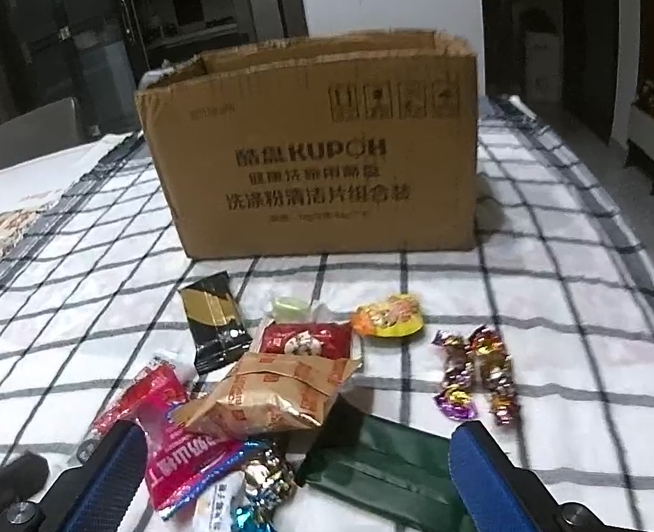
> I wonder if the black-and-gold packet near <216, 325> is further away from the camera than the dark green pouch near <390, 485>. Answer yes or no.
yes
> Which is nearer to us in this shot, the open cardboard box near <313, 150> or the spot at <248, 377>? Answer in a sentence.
Depth-wise, of the open cardboard box near <313, 150> and the spot at <248, 377>, the nearer is the spot at <248, 377>.
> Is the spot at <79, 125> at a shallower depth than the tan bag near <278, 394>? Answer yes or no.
no
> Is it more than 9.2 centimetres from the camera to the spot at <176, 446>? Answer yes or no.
yes
